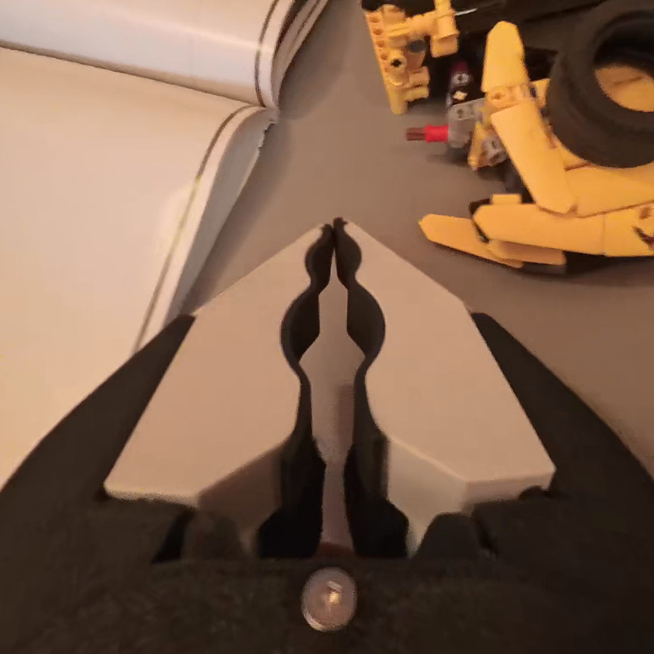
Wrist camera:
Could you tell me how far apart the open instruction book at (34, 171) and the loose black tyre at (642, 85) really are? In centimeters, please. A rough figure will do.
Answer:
23 cm
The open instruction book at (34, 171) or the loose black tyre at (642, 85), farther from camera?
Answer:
the open instruction book
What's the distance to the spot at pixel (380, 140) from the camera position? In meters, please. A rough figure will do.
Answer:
0.19 m
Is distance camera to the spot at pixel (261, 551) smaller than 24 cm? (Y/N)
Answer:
Y
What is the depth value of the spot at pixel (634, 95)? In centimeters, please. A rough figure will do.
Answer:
13 cm
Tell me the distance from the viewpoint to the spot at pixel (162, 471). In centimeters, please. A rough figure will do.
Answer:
7 cm
